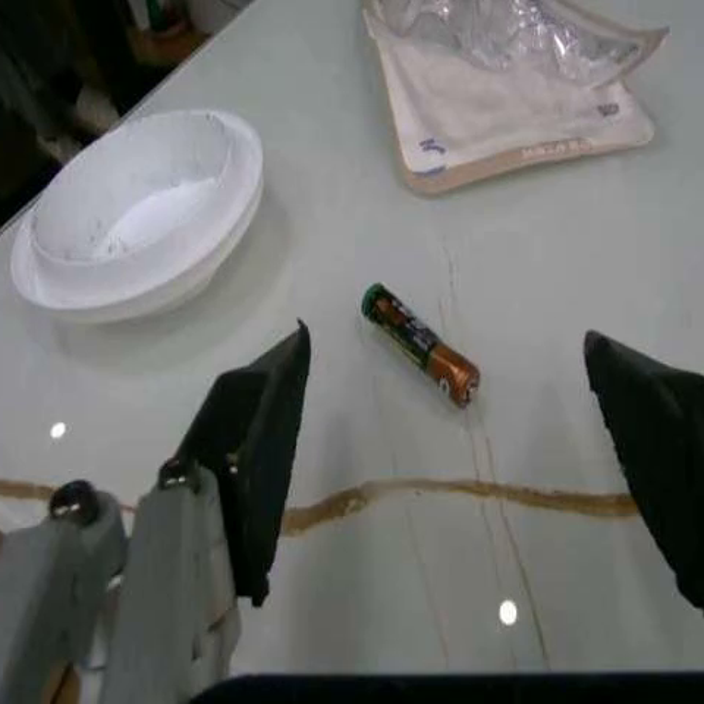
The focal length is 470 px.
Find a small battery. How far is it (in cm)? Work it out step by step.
Pixel: (421, 343)
Opposite edges: (367, 289), (474, 393)
Size in the image = √((474 - 367)² + (393 - 289)²) = 149 px
Real size ≈ 4.4 cm
Distance = focal length × real size / size in the image = 470 × 4.4 / 149 = 13.9 cm
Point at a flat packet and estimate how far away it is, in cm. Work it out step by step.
Pixel: (512, 88)
Opposite edges: (387, 97), (634, 97)
Size in the image = 634 - 387 = 247 px
Real size ≈ 10.8 cm
Distance = focal length × real size / size in the image = 470 × 10.8 / 247 = 20.6 cm
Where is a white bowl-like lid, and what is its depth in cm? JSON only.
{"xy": [138, 213], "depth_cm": 20.2}
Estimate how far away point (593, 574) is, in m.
0.108
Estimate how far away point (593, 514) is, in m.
0.116
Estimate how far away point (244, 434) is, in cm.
8.9
